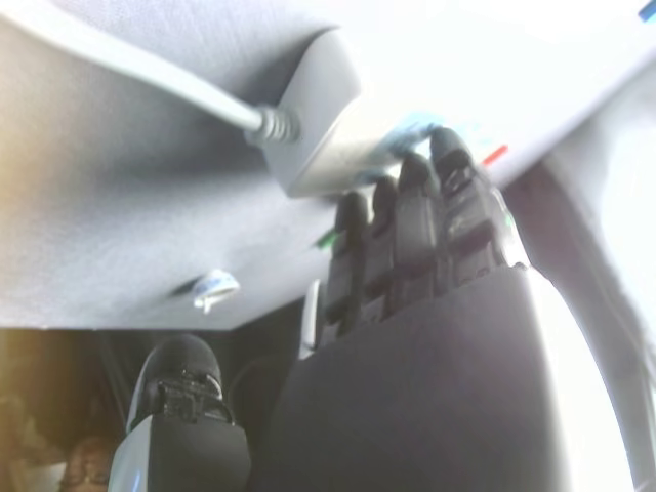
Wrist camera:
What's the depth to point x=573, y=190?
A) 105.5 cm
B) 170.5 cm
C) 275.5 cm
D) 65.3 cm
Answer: D)
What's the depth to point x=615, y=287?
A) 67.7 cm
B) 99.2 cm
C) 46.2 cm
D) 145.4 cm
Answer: A)
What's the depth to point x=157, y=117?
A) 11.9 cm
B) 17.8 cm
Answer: A)
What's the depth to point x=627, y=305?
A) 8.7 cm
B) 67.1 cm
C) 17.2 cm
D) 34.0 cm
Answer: B)
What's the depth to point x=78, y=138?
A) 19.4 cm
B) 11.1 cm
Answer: B)
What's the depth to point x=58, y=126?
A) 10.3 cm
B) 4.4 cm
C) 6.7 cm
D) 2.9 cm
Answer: A)
